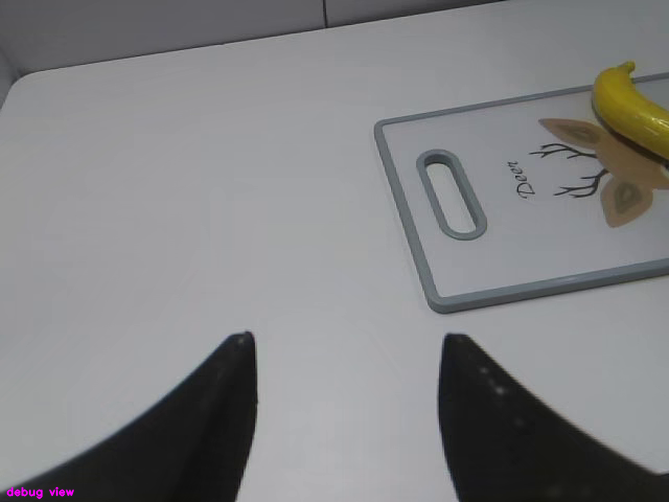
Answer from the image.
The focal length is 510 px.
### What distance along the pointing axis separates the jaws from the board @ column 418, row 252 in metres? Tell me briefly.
Approximately 0.282 m.

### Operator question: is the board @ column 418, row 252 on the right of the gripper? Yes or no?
Yes.

